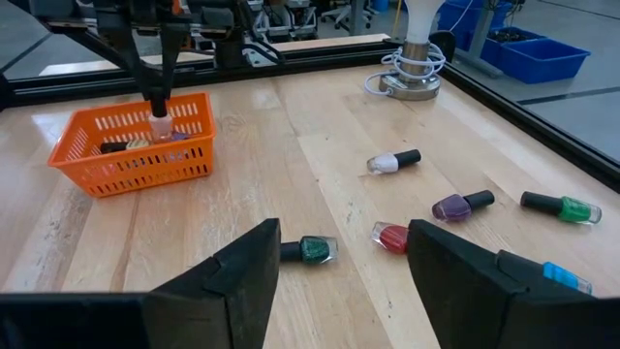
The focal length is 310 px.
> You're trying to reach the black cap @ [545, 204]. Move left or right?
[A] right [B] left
[A]
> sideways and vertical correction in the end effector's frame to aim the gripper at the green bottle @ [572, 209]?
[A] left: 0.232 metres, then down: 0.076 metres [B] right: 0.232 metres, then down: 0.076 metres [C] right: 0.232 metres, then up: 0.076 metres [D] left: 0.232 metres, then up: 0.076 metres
[B]
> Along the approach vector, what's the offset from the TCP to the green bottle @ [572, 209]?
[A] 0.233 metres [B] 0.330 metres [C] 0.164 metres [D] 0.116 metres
[C]
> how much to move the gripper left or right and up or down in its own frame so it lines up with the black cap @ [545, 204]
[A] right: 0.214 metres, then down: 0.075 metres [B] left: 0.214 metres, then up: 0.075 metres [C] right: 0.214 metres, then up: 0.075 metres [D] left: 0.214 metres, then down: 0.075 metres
[A]
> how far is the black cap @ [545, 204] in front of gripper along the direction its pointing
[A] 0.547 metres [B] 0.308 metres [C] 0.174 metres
[C]
